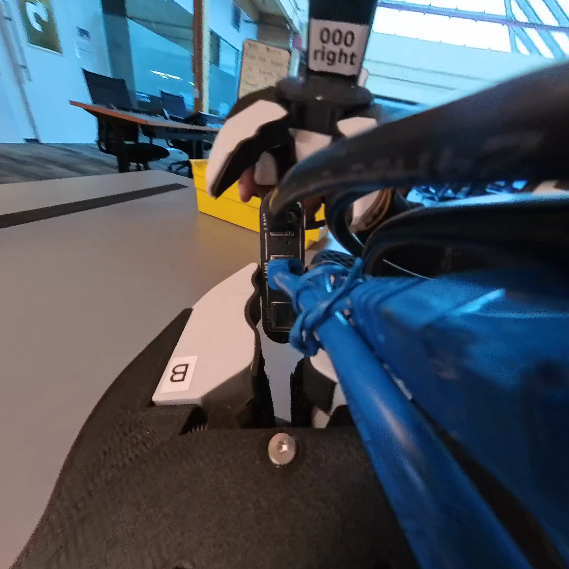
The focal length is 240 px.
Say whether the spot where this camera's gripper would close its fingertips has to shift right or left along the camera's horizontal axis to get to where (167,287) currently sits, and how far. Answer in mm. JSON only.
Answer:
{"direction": "left", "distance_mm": 142}

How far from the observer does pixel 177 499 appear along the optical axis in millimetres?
43

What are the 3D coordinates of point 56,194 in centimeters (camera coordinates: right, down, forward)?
(-44.3, -17.5, 46.5)

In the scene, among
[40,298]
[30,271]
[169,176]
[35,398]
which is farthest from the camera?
[169,176]

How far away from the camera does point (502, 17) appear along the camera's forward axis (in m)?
3.872

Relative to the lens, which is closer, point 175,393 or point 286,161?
point 175,393

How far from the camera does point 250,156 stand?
13.9cm

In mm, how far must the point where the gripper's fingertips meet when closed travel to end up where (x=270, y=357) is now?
122

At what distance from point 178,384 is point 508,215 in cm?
7.6

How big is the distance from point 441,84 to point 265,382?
6.488 meters

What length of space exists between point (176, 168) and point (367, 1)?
14.366 feet

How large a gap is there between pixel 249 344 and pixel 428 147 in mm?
68

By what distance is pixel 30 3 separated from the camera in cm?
310.2

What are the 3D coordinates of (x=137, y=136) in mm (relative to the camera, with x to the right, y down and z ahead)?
(-1526, -1529, 2471)

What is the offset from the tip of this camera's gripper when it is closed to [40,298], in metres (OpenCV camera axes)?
(-0.245, 0.024, 0.096)

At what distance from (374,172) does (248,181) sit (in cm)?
14.4

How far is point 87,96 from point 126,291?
5.788m

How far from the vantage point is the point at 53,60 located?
3.468m

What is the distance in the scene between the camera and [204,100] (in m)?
3.918

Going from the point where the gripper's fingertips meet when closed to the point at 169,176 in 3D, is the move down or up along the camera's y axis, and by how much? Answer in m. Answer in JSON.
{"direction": "up", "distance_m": 0.328}

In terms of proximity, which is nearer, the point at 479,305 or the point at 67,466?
the point at 479,305

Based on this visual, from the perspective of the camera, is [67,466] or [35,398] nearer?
[67,466]

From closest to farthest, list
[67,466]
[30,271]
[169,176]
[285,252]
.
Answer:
[67,466], [285,252], [30,271], [169,176]

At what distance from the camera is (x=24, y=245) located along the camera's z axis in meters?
0.310

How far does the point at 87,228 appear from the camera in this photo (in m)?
0.379

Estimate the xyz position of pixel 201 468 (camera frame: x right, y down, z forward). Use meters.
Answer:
(-0.016, 0.036, 0.047)

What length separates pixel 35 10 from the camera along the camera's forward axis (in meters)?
3.162
